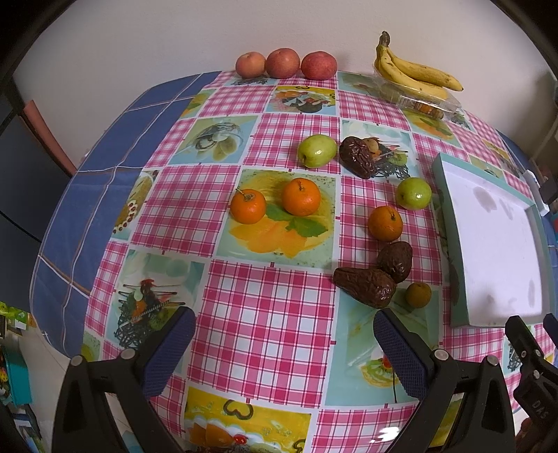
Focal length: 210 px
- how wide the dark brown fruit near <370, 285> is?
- 3 centimetres
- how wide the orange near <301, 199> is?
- 4 centimetres
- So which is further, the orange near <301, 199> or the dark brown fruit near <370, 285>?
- The orange
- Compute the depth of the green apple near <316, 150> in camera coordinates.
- 22 centimetres
